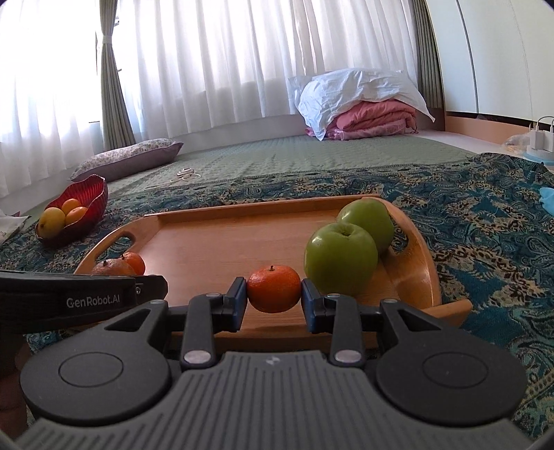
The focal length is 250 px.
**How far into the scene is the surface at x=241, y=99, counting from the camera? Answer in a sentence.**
The z-distance from the camera to the surface at x=241, y=99 is 1.539 metres.

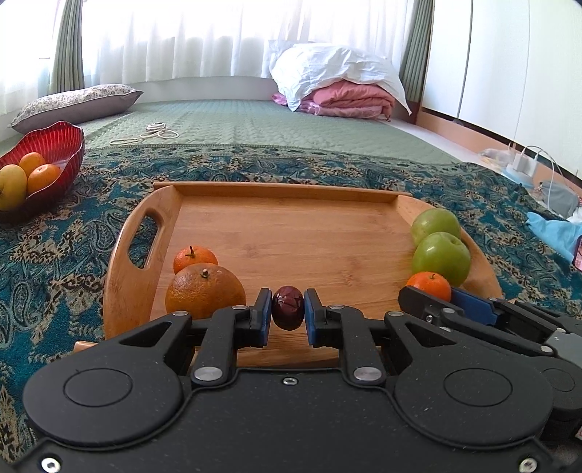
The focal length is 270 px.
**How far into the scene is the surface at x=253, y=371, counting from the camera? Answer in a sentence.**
The z-distance from the camera to the surface at x=253, y=371 is 0.062 metres.

